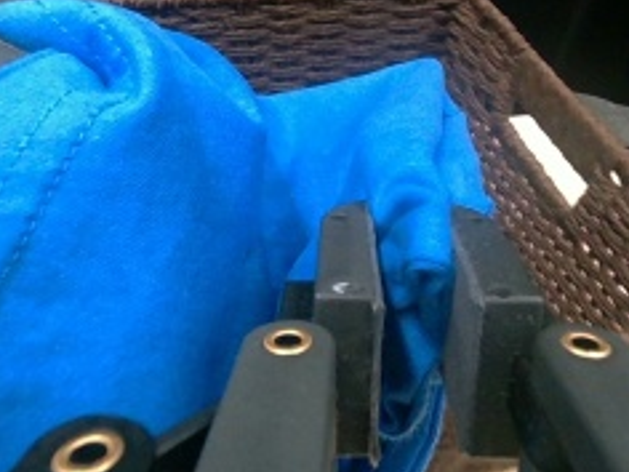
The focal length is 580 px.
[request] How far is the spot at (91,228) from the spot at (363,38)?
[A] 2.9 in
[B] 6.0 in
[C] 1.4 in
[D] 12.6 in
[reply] [D]
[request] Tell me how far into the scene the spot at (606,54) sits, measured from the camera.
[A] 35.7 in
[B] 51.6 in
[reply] [B]
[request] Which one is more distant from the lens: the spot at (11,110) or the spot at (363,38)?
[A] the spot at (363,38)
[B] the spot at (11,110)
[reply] [A]
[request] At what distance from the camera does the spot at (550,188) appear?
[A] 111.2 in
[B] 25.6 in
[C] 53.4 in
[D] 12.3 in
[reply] [D]
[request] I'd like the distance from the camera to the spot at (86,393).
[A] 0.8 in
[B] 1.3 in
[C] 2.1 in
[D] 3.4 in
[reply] [D]
